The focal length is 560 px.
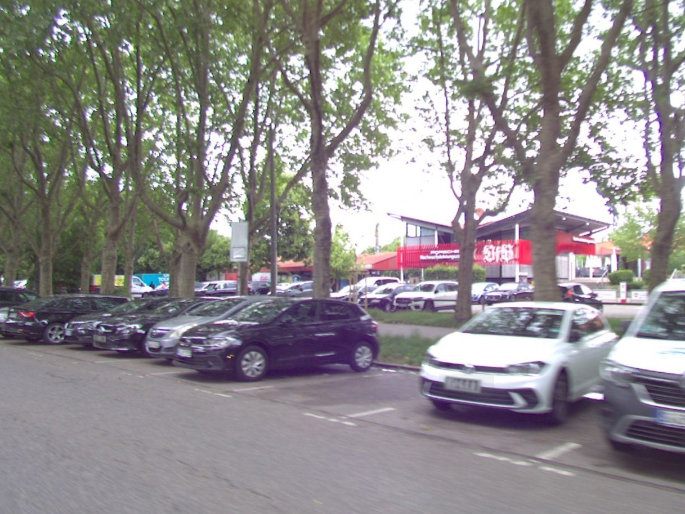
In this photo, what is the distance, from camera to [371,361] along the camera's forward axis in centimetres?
1126

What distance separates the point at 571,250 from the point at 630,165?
28.1 metres

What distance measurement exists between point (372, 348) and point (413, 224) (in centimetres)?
4079

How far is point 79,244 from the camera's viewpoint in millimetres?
50857

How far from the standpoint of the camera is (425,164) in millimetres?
25524

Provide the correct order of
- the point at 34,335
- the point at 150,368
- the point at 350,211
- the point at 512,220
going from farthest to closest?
the point at 512,220 > the point at 350,211 > the point at 34,335 > the point at 150,368

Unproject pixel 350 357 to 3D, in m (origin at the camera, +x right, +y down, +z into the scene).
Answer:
(0.17, 1.90, 10.95)

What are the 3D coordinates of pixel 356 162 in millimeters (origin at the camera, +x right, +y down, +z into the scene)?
(772, -4934, 30420)

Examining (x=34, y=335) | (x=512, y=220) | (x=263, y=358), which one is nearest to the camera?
(x=263, y=358)

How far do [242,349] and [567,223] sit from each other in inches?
1808

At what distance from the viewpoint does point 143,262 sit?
78.8 metres

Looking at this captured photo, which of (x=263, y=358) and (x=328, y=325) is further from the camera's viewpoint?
(x=328, y=325)

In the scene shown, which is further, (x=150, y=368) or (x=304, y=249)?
(x=304, y=249)

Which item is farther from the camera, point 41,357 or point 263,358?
point 41,357

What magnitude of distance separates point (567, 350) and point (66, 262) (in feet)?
169

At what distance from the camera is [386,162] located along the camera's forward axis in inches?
1235

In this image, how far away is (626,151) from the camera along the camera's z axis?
2332 centimetres

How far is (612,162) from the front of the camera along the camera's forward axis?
20690 mm

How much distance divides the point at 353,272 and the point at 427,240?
2749cm

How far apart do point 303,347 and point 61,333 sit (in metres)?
7.94

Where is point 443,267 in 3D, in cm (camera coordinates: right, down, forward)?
(823, 85, 4513)

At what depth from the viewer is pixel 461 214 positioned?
1983cm

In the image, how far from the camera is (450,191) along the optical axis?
19606 mm
